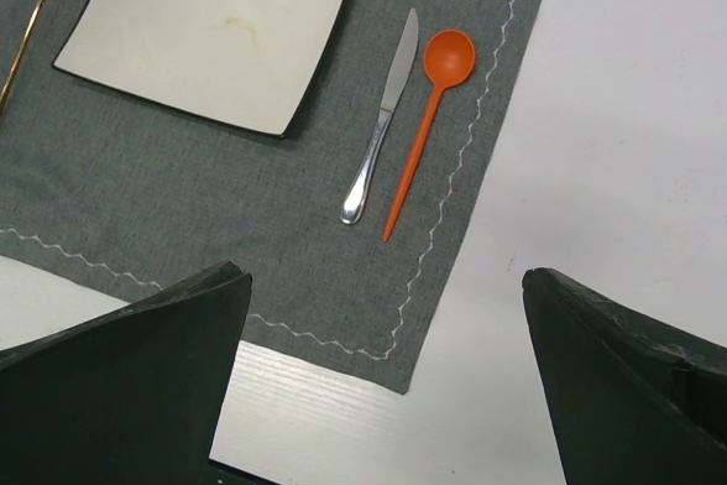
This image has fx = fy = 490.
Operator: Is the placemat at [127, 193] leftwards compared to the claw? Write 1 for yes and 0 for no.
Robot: 1
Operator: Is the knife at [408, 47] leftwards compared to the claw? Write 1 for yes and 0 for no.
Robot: 0
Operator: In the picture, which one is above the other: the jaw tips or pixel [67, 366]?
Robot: the jaw tips
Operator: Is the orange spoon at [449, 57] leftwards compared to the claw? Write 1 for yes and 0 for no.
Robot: 0
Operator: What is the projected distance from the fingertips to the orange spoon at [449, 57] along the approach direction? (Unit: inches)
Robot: 10.4 in
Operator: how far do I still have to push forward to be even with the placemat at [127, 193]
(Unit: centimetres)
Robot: 18.7 cm
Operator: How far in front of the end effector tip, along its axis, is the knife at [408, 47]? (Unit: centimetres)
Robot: 28.1 cm
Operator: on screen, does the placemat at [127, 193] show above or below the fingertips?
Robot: above
